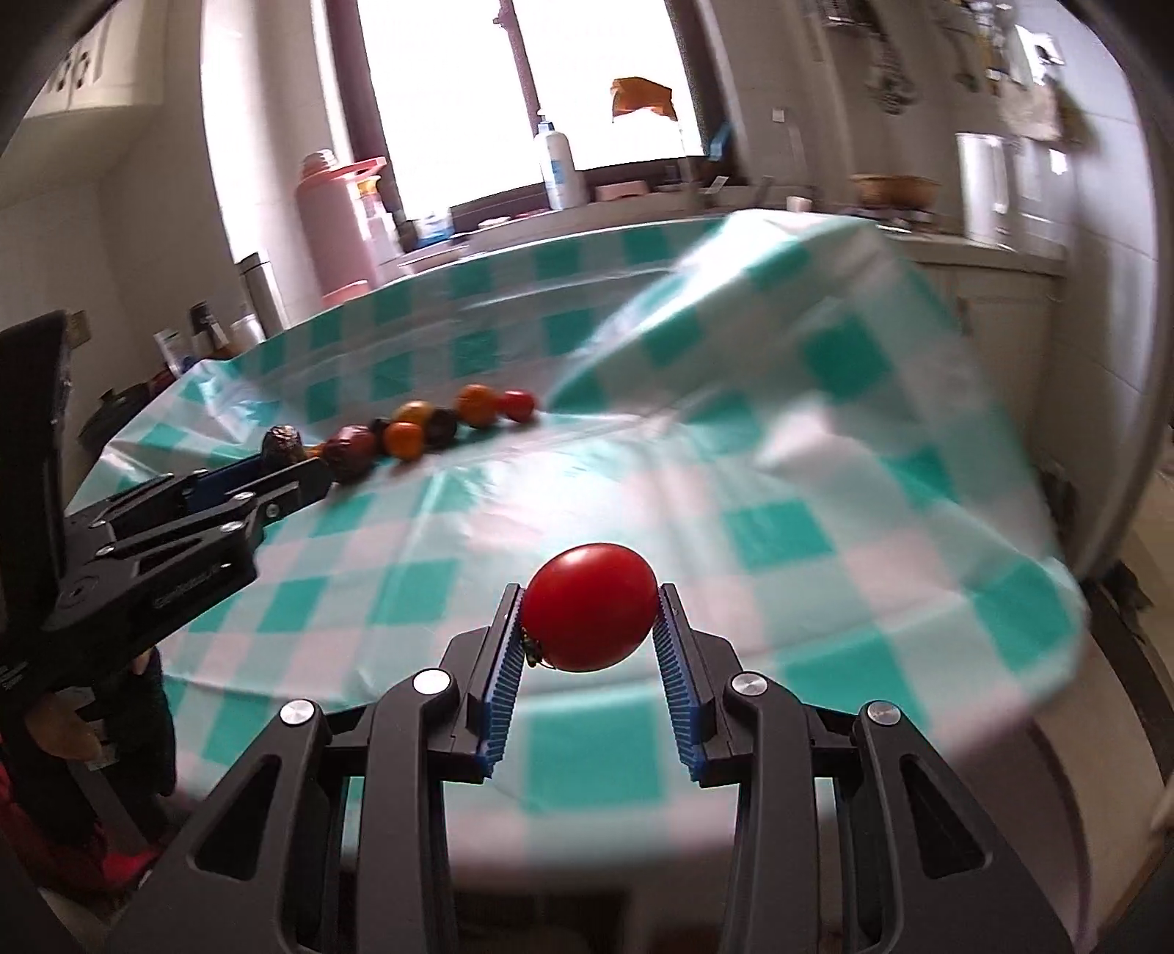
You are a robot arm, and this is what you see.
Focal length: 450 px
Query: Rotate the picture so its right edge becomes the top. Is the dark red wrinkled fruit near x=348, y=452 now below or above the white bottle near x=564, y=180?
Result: below
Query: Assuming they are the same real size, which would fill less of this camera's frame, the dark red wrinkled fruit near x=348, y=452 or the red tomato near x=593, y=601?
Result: the dark red wrinkled fruit
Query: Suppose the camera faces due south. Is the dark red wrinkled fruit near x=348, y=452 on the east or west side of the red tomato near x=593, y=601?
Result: east
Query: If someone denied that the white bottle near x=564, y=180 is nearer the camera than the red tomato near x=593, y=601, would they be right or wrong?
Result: right
